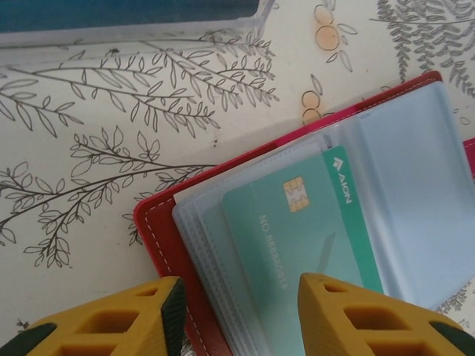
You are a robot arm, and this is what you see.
Query: Suppose a camera move to centre the red cover seen at (155, 221) is too large. Which side of centre will the red cover seen at (155, 221) end up on, left or right?
Result: Right.
Query: In a 1x2 grid whose cells are indexed by decreasing x, which cell contains the wallet seen at (360, 197), column 0 or column 1?
Result: Column 0.
